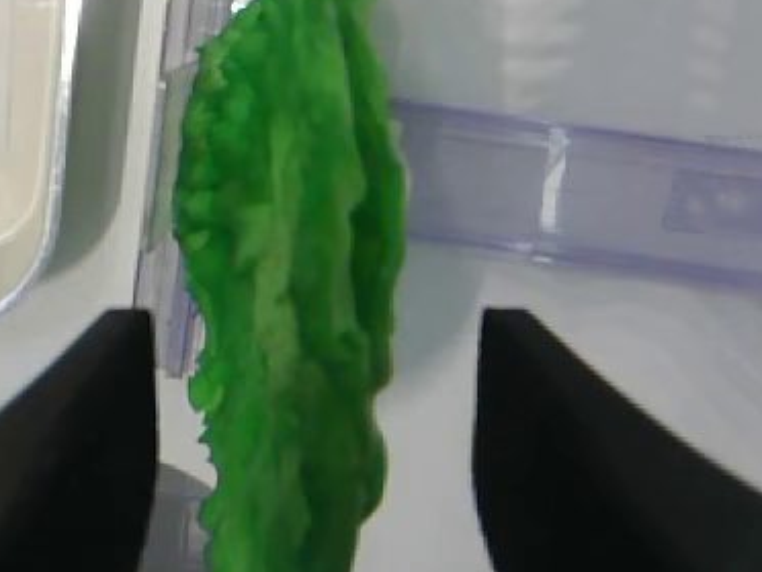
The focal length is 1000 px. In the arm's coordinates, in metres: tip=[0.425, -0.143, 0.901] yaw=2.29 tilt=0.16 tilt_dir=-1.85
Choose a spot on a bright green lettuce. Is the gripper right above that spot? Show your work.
Bright green lettuce: pixel (279, 306)
Where the gripper would land: (333, 273)
Gap right in the picture: about -0.008 m
Gap up in the picture: about -0.006 m
Picture right, in the arm's axes = (cos(yaw), sin(yaw)) = (cos(2.29), sin(2.29)) = (-0.659, 0.752)
Picture up, in the arm's axes = (-sin(yaw), cos(yaw)) = (-0.752, -0.659)
Move = gap right * picture right + gap up * picture up = -0.008 * (-0.659, 0.752) + (-0.006) * (-0.752, -0.659) = (0.010, -0.002) m
New position = tip + move = (0.425, -0.143) + (0.010, -0.002) = (0.435, -0.145) m
Distance to move = sqrt(0.010^2 + (-0.002)^2) = 0.010 m
Lined up (within 0.02 m)? 0.010 < 0.02, so yes
